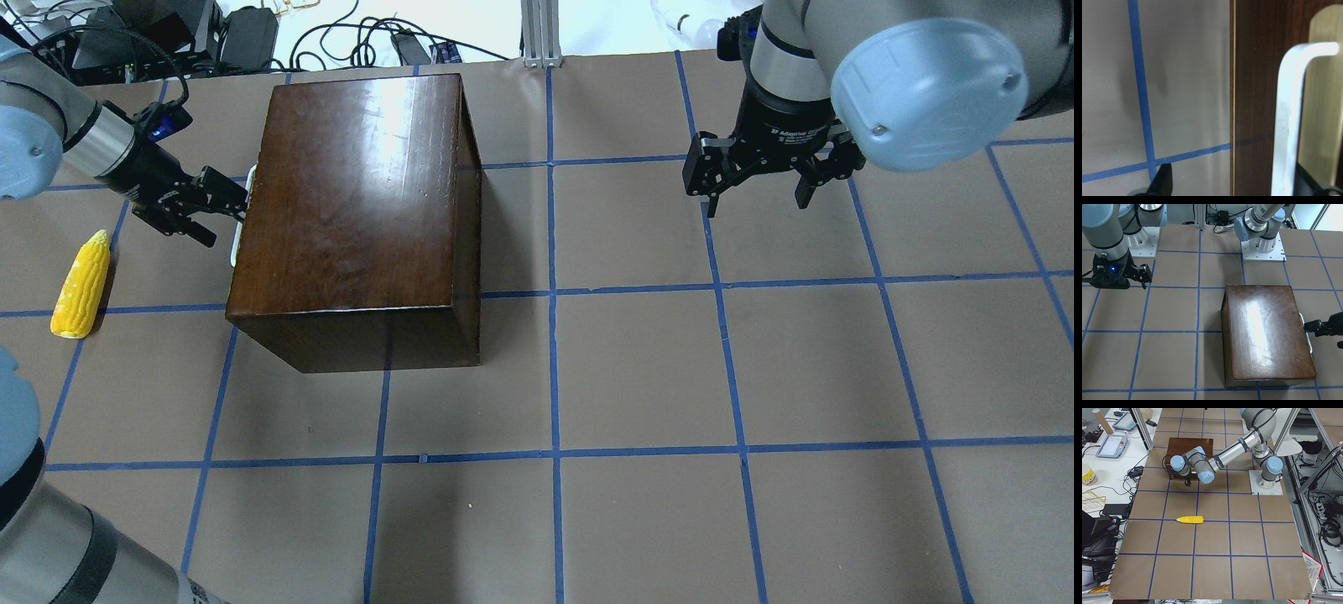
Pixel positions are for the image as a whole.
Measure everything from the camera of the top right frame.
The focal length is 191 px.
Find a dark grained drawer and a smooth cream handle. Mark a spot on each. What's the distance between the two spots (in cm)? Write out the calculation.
Dark grained drawer: pixel (1257, 81), depth ≈ 19.4 cm
Smooth cream handle: pixel (1287, 123), depth ≈ 10.8 cm
Difference across the image ≈ 3.0 cm
Depth difference = 19.4 - 10.8 = 8.6 cm
Straight-line distance = √(difference across the image² + depth difference²) = √(3.0² + 8.6²) = 9.1 cm
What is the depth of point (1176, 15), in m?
0.217
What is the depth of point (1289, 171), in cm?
11.6
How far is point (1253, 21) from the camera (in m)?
0.183
